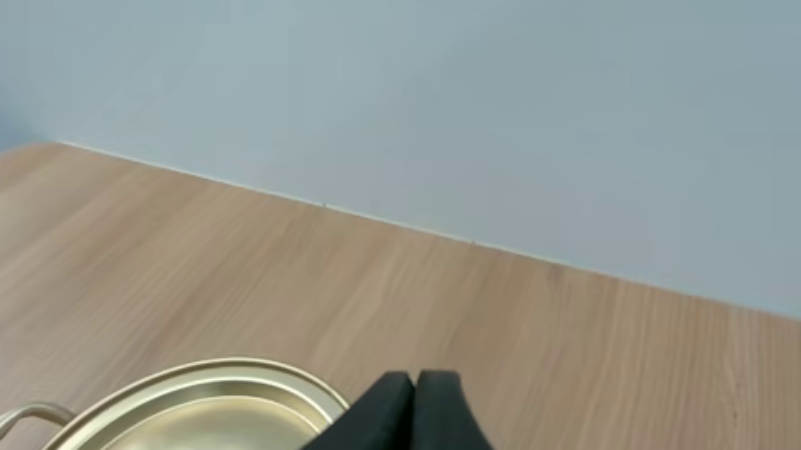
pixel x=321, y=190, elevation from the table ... 1.6 centimeters.
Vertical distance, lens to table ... 35.6 centimeters.
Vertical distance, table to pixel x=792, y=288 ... 2.7 centimeters.
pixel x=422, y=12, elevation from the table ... 18.9 centimeters.
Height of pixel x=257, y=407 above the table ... 6.7 centimeters.
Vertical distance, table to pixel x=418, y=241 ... 0.0 centimeters.
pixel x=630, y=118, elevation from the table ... 13.7 centimeters.
